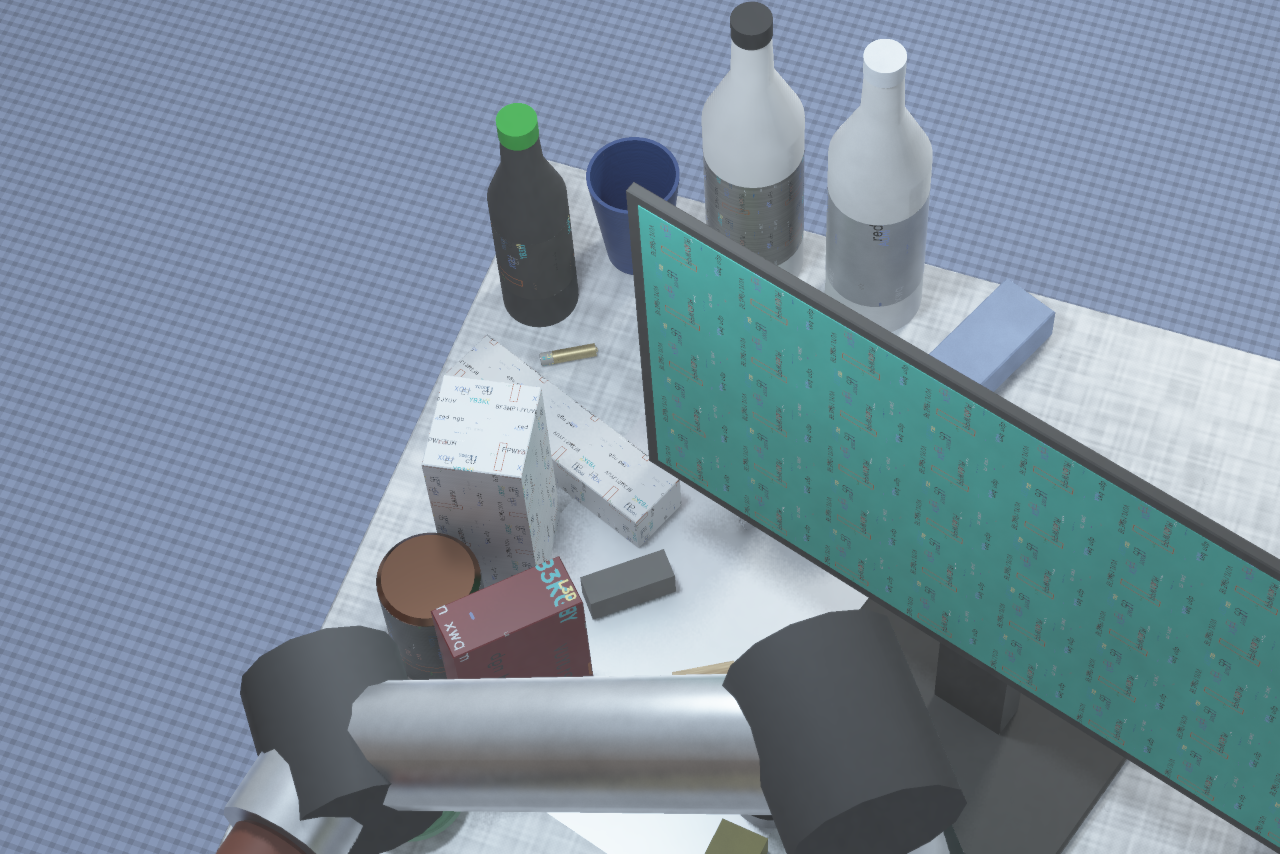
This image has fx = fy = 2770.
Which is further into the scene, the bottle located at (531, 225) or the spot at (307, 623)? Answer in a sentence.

The spot at (307, 623) is further away.

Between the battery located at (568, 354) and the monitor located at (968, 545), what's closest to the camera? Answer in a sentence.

The monitor is closer to the camera.

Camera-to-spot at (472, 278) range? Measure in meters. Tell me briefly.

Roughly 3.13 meters.

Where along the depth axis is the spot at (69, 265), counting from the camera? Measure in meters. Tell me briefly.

Close to 3.16 meters.

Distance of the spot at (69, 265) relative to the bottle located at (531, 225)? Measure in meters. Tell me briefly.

Somewhere around 1.25 meters.

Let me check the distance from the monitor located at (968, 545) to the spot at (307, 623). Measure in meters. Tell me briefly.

roughly 1.30 meters

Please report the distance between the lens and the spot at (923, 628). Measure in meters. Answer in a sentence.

I'd say 1.89 meters.

